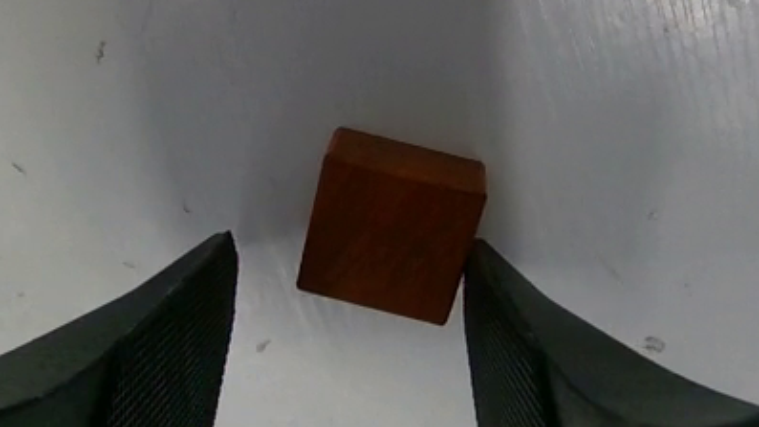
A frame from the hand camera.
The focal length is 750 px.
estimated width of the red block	1 in.
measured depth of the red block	5 in.
